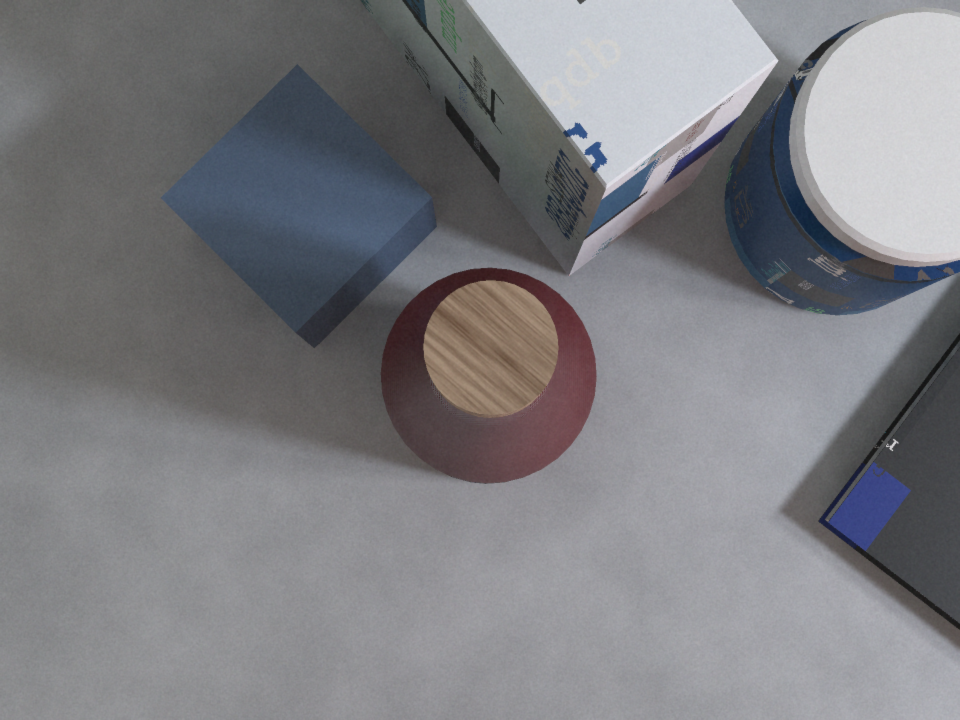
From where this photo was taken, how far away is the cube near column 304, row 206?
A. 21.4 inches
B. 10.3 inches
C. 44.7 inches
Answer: A
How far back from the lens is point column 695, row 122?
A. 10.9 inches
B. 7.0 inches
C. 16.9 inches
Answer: C
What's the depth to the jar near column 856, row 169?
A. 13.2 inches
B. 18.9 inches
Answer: B
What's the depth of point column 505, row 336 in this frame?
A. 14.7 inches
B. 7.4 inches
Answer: A
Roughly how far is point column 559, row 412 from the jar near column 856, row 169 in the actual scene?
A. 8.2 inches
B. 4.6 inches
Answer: B
